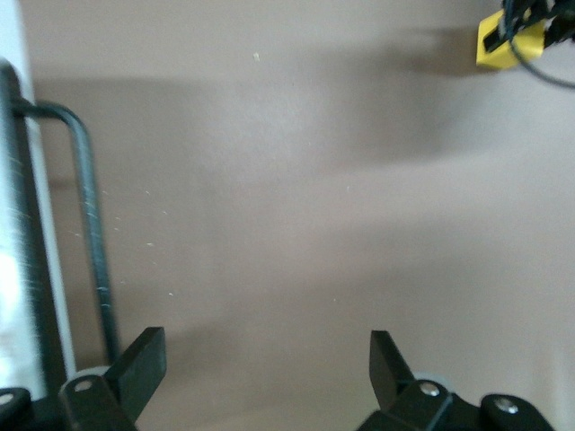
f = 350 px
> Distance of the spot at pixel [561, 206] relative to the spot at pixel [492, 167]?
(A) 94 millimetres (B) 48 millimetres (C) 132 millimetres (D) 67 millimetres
(C) 132 millimetres
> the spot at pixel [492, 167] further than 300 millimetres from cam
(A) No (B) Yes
(B) Yes
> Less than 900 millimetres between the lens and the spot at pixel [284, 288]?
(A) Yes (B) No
(A) Yes
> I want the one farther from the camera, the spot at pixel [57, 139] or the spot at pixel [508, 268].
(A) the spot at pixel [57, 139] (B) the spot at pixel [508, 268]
(B) the spot at pixel [508, 268]
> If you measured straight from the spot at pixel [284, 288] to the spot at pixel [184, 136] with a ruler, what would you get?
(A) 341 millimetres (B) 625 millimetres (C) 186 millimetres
(C) 186 millimetres
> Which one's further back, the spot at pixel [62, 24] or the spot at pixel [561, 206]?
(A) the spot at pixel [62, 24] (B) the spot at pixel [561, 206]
(B) the spot at pixel [561, 206]
